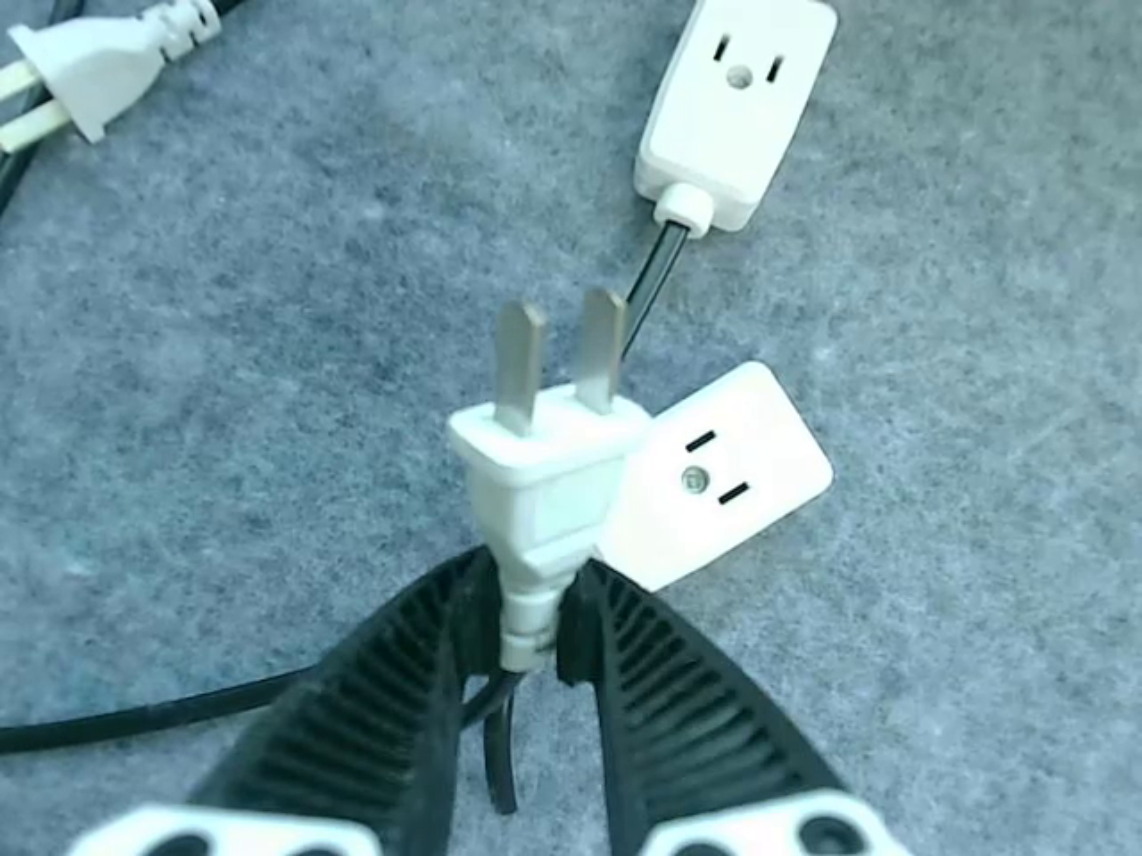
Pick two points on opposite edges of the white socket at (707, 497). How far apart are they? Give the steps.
Physical size ≈ 2.9 cm
Edges: (656, 416), (737, 544)
Apparent size = √((737 - 656)² + (544 - 416)²) = 151 px
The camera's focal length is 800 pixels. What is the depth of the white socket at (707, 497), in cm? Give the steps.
Distance = focal length × physical size / apparent size = 800 × 2.9 / 151 = 15.4 cm
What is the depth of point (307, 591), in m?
0.163
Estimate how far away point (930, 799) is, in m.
0.166
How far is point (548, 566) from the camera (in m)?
0.113
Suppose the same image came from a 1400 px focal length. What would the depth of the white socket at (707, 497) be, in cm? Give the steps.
Distance = focal length × physical size / apparent size = 1400 × 2.9 / 151 = 26.9 cm
